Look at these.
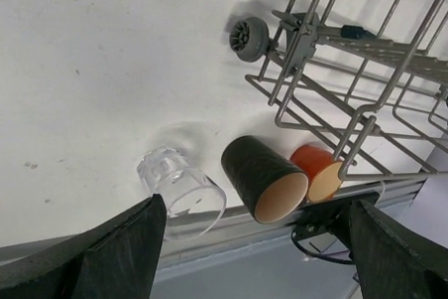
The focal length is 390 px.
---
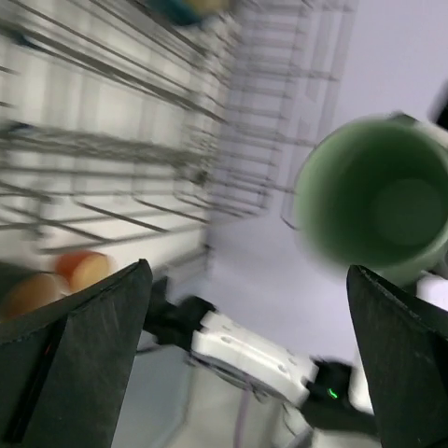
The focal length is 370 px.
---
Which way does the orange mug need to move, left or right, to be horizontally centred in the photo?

Right.

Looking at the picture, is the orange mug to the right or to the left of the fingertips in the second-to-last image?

Right.

